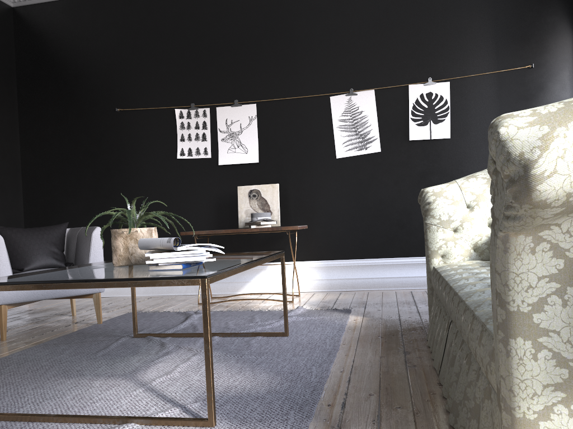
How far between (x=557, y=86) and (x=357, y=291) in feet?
9.19

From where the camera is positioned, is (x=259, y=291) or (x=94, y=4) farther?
(x=94, y=4)

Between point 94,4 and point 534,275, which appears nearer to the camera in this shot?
point 534,275

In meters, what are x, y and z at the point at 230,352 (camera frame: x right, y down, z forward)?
(-0.32, 0.75, 2.89)

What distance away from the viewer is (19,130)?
19.6ft

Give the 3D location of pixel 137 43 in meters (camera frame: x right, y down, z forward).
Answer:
(-1.70, -2.07, 5.67)

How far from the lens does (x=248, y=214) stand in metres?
5.11

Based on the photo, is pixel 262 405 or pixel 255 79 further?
pixel 255 79

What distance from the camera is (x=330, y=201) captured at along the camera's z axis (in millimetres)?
5263

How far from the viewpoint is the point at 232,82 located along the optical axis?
5.45 metres

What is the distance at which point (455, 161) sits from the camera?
5011 millimetres

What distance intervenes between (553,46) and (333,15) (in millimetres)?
2190

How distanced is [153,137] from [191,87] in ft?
2.33

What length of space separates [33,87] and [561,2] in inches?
229

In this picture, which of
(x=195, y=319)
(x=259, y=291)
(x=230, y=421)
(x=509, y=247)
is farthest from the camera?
(x=259, y=291)

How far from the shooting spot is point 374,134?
5.16 metres

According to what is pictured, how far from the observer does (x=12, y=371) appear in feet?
8.98

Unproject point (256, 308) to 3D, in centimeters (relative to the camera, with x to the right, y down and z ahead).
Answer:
(-27, 75, 441)

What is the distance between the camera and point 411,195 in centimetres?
510

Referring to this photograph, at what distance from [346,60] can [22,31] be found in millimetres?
3917

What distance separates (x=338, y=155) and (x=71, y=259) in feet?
9.16

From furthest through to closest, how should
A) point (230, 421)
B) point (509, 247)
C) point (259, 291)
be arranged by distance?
point (259, 291) > point (230, 421) > point (509, 247)

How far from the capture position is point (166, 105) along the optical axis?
5609 mm
